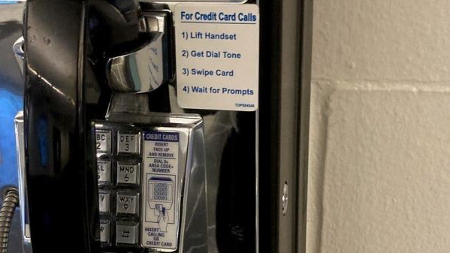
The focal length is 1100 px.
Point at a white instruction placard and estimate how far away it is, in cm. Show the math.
Position in the image: (217, 55)
Edges: (211, 4), (224, 110)
Span in pixels = √((224 − 211)² + (110 − 4)²) = 107 px
True span ≈ 6.6 cm
Distance from the camera = focal length × true span / span in pixels = 1100 × 6.6 / 107 = 67.9 cm
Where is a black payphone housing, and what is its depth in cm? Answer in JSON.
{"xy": [155, 138], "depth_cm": 68.8}
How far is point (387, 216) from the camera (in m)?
0.829
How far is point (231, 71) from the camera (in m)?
0.677
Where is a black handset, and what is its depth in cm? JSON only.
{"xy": [70, 167], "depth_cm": 65.7}
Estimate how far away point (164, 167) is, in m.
0.687
